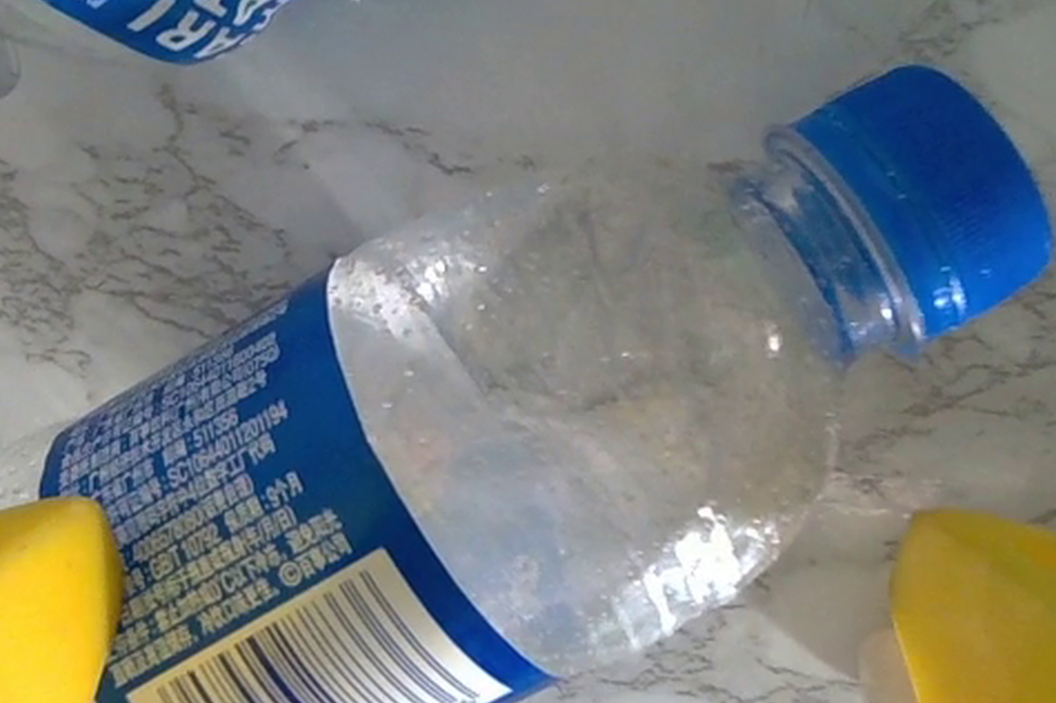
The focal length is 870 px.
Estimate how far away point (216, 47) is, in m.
0.098
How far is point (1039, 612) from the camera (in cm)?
7.3
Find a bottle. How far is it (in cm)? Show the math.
Position in the image: (514, 443)
Edge pixels: (116, 641), (1032, 182)
Apparent size = √((1032 - 116)² + (641 - 182)²) = 1025 px
Physical size ≈ 10.8 cm
Distance = focal length · physical size / apparent size = 870 · 10.8 / 1025 = 9.2 cm
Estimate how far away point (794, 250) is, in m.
0.096
